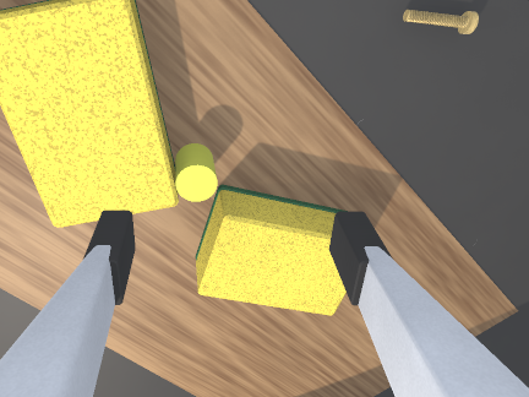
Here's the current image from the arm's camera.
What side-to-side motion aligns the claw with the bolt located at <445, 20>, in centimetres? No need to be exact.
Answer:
right 12 cm
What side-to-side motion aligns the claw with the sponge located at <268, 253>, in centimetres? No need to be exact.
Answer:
right 3 cm
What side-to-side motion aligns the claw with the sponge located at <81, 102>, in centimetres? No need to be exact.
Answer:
left 7 cm
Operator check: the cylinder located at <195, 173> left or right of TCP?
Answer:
left
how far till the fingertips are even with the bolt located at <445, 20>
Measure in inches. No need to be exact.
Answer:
5 in
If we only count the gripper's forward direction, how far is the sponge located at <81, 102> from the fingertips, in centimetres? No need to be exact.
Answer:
8 cm
